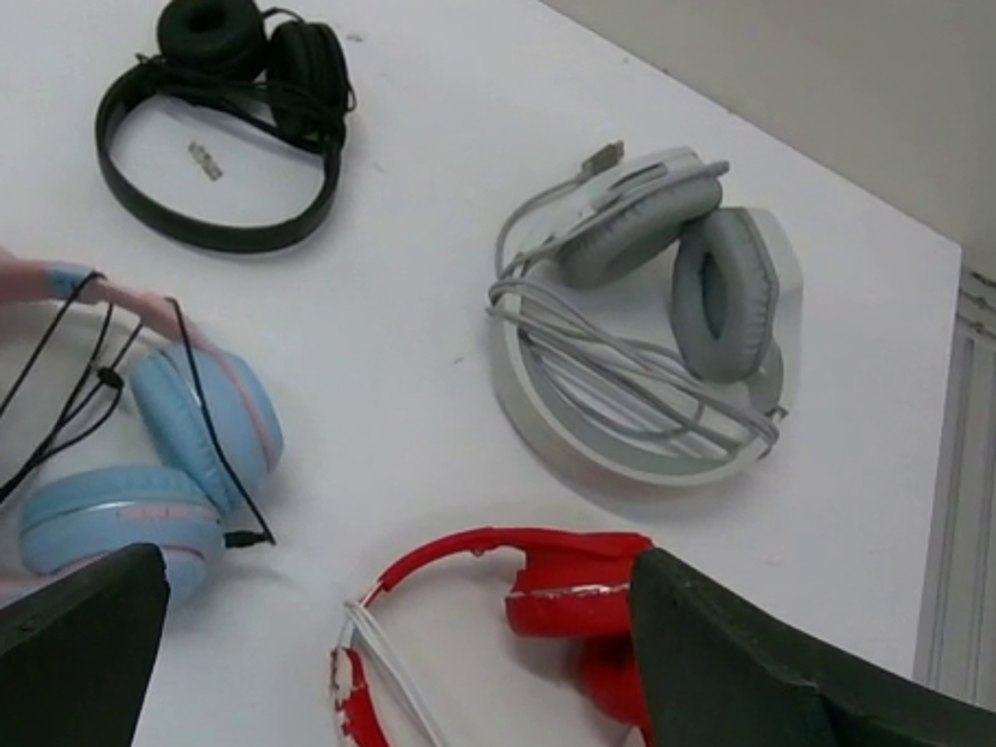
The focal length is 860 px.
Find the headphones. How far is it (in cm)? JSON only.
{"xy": [215, 47], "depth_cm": 51.8}
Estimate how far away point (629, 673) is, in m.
0.425
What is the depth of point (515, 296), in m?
0.508
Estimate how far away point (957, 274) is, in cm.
71.4
